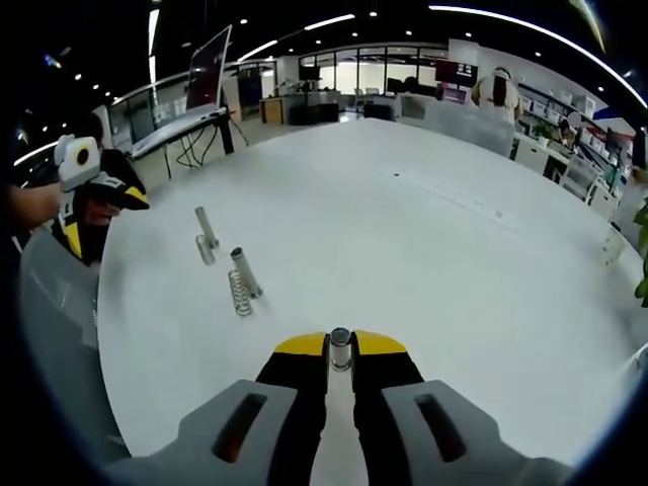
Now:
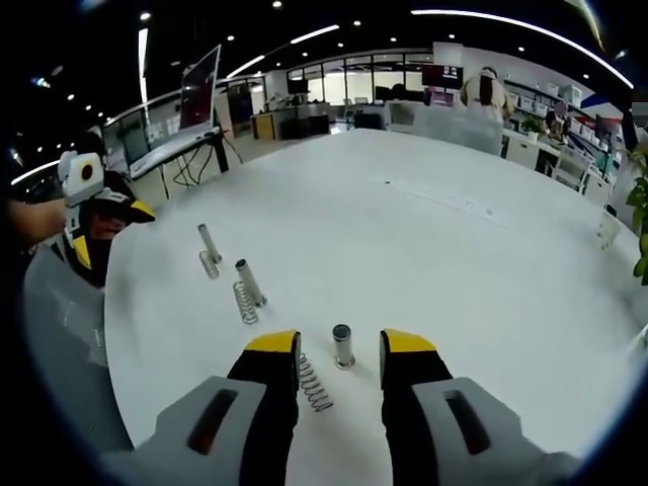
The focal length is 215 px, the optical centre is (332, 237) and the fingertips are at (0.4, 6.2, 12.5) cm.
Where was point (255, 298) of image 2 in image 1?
[250, 288]
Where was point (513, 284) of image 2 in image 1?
[518, 290]
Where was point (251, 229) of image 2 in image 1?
[252, 214]
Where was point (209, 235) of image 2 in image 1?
[206, 219]
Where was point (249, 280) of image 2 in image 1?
[245, 270]
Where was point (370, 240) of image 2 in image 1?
[375, 233]
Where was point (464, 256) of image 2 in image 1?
[471, 258]
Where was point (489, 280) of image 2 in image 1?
[495, 285]
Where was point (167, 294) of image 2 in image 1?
[161, 278]
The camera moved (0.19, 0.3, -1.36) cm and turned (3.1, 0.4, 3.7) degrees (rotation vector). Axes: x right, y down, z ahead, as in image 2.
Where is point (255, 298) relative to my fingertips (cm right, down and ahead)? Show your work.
Match in image 1: (250, 288)
Lens distortion: small
Corrected for the turn = (250, 288) rotated by (-3.1, -0.4, -3.7) degrees = (251, 306)
Disparity in y = 306 - 298 = 8 px, too small to triangulate
Estimated depth ~ 20.7 cm
Right of the camera ~ -8.0 cm
Down from the camera ~ 6.2 cm
From the fingertips = (right, down, depth) - fingertips = (-8.0, 6.2, 20.7) - (0.4, 6.2, 12.5) = (-8.4, 0.0, 8.2) cm
Would the fingertips close on that exact spot? no
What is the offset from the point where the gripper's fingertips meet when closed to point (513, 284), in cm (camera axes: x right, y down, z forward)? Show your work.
Match in image 1: (518, 290)
Lens distortion: too large to triangulate
Estimated depth ~ 19.3 cm
Right of the camera ~ 22.7 cm
Down from the camera ~ 5.8 cm
From the fingertips = (right, down, depth) - fingertips = (22.7, 5.8, 19.3) - (0.4, 6.2, 12.5) = (22.3, -0.4, 6.8) cm
Would the fingertips close on that exact spot? no
